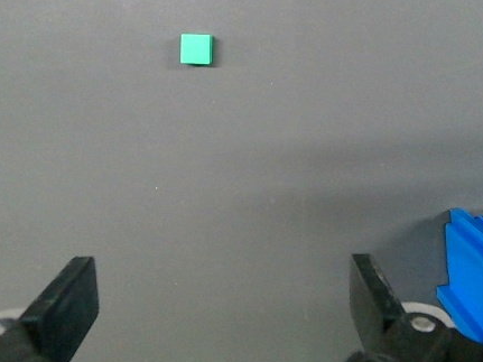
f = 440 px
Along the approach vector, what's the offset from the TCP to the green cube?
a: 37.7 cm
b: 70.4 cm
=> a: 37.7 cm
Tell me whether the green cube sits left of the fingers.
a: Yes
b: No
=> a: Yes
